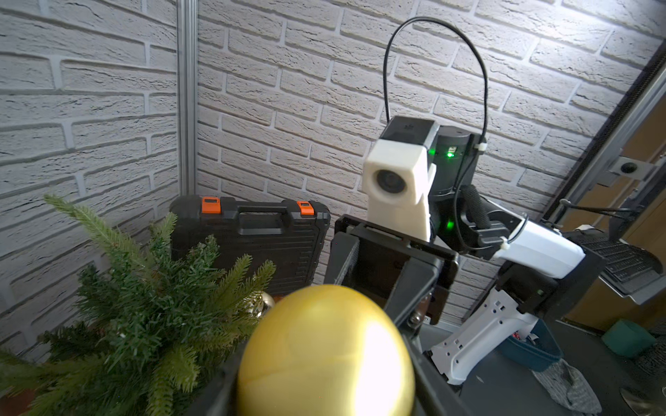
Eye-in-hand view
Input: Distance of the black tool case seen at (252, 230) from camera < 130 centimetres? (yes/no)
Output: yes
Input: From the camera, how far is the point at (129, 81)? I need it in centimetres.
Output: I'd estimate 50.0 centimetres.
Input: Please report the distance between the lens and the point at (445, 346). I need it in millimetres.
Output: That's 526 millimetres.
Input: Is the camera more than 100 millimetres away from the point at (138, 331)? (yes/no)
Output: yes
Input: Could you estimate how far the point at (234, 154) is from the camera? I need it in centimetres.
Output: Estimated at 71.6 centimetres.
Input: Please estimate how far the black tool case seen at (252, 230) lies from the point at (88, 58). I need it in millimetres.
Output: Around 416 millimetres.
